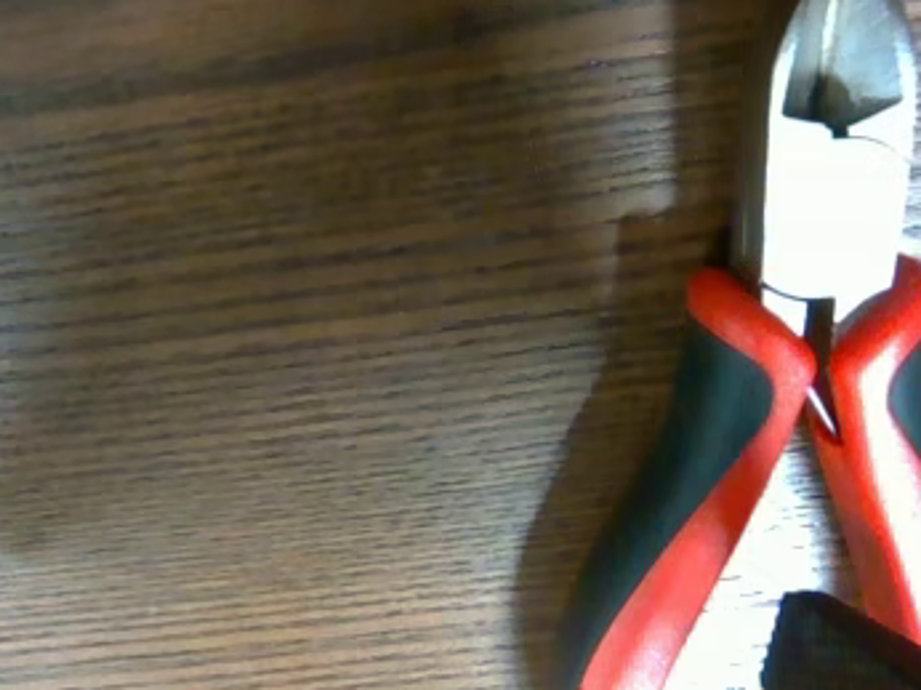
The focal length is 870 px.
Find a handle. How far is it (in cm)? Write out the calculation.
Location: (743, 374)
Opposite edges: (609, 520), (724, 562)
Apparent size = √((724 - 609)² + (562 - 520)²) = 122 px
Real size ≈ 1.2 cm
Distance = focal length × real size / apparent size = 870 × 1.2 / 122 = 8.6 cm
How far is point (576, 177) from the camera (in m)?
0.09
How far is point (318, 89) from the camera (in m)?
0.08
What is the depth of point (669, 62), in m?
0.08
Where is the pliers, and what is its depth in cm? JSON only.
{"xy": [810, 321], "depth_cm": 8.2}
